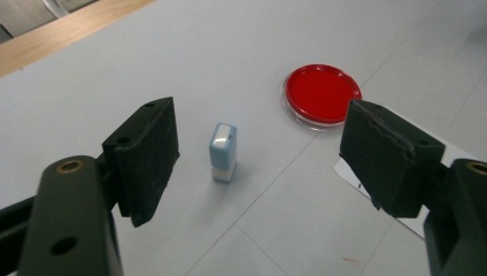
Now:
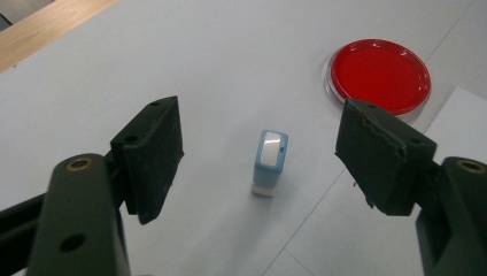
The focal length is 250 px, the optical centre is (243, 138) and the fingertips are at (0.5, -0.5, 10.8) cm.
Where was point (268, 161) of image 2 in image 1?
[219, 145]
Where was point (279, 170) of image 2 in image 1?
[228, 152]
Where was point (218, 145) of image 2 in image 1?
[190, 141]
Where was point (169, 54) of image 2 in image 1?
[156, 67]
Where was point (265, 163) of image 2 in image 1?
[217, 146]
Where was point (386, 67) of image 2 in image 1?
[328, 86]
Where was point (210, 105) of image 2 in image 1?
[186, 110]
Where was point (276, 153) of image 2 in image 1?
[226, 139]
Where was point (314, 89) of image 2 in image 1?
[272, 102]
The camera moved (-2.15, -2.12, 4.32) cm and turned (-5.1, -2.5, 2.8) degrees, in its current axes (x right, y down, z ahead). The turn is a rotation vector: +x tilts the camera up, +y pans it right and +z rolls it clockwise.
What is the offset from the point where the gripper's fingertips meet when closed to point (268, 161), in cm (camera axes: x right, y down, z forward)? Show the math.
Same point in image 1: (219, 145)
Lens distortion: small
Corrected for the turn = (219, 145) rotated by (5.1, 2.5, -2.8) degrees = (230, 124)
Parallax in x = 230 − 268 = -38 px
Pixels from centre = 230 − 243 = -13 px
Depth = (focal length × move right − pixels from centre × move ahead) / parallax = (250 × (-2.15) − (-13) × 4.32) / (-38) = (-537.5 − (-56.16)) / (-38) = -481.34 / (-38) = 12.7 cm
Right of the camera = (x − centre x) × depth / focal length = (268 − 243) × 12.7 / 250 = 1.3 cm
Down from the camera = (y − centre y) × depth / focal length = (161 − 138) × 12.7 / 250 = 1.2 cm
Offset = (right, down, depth) − fingertips = (1.3, 1.2, 12.7) − (0.5, -0.5, 10.8) = (0.8, 1.7, 1.9) cm
Between the fingers? no
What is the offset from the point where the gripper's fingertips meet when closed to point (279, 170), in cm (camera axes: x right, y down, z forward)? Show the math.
Same point in image 1: (228, 152)
Lens distortion: small
Corrected for the turn = (228, 152) rotated by (5.1, 2.5, -2.8) degrees = (239, 130)
Parallax in x = 239 − 279 = -40 px
Pixels from centre = 239 − 243 = -4 px
Depth = (focal length × move right − pixels from centre × move ahead) / parallax = (250 × (-2.15) − (-4) × 4.32) / (-40) = (-537.5 − (-17.28)) / (-40) = -520.22 / (-40) = 13.0 cm
Right of the camera = (x − centre x) × depth / focal length = (279 − 243) × 13.0 / 250 = 1.9 cm
Down from the camera = (y − centre y) × depth / focal length = (170 − 138) × 13.0 / 250 = 1.7 cm
Offset = (right, down, depth) − fingertips = (1.9, 1.7, 13.0) − (0.5, -0.5, 10.8) = (1.4, 2.2, 2.2) cm
Between the fingers? no
